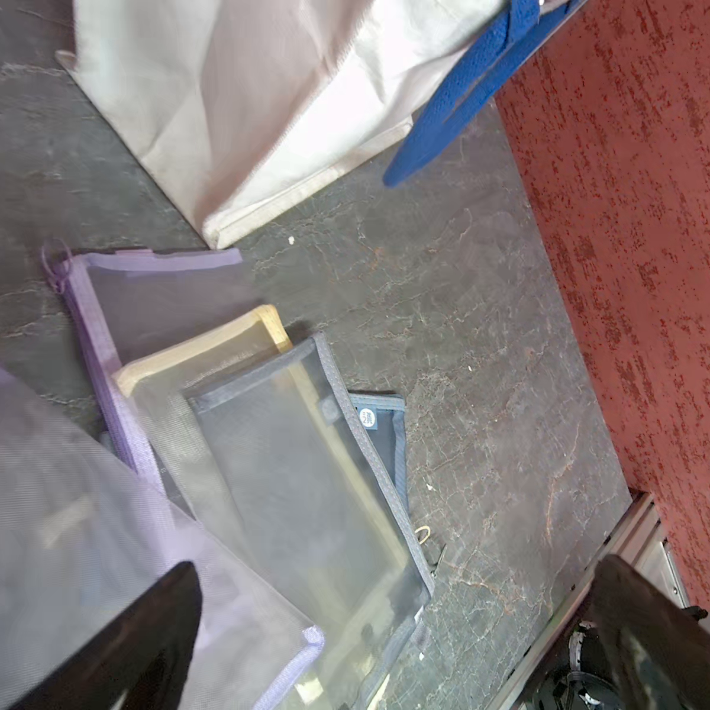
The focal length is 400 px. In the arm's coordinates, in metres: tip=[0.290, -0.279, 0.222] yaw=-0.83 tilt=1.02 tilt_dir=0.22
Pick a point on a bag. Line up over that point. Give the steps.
Bag: at (6, 538)
Going straight down, the gripper lands at: (196, 540)
Error right in the image ≈ -0.085 m
Error up in the image ≈ 0.003 m
Image right, in the arm's axes = (cos(yaw), sin(yaw)) = (cos(-0.83), sin(-0.83)) = (0.675, -0.738)
Image up, in the arm's axes = (-sin(yaw), cos(yaw)) = (0.738, 0.675)
Move = error right × image right + error up × image up = -0.085 × (0.675, -0.738) + 0.003 × (0.738, 0.675) = (-0.055, 0.065) m
Target = tip + move = (0.290, -0.279) + (-0.055, 0.065) = (0.235, -0.214) m
Length of the move = √((-0.055)² + 0.065²) = 0.085 m
Lined up before moving (within 0.02 m)? 0.085 ≥ 0.02, so no
